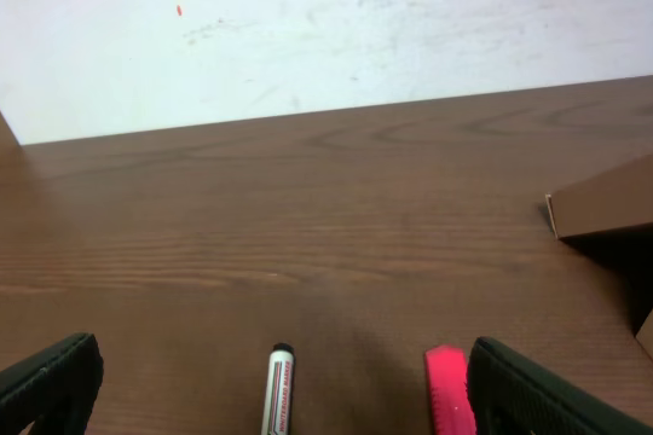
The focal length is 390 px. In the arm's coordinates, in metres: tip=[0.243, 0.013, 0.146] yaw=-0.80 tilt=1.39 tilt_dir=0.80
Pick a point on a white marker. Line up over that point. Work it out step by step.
White marker: pixel (278, 396)
Going straight down, the gripper lands: below the picture
Offset right in the picture ≈ -0.022 m
Offset up in the picture ≈ 0.070 m
Picture right, in the arm's axes = (cos(yaw), sin(yaw)) = (cos(-0.80), sin(-0.80)) = (0.697, -0.717)
Picture up, in the arm's axes = (-sin(yaw), cos(yaw)) = (0.717, 0.697)
Move = offset right × picture right + offset up × picture up = -0.022 × (0.697, -0.717) + 0.070 × (0.717, 0.697) = (0.035, 0.065) m
New position = tip + move = (0.243, 0.013) + (0.035, 0.065) = (0.278, 0.078) m
Length of the move = √(0.035² + 0.065²) = 0.074 m
Lined up before the move (within 0.02 m)? 0.074 ≥ 0.02, so no
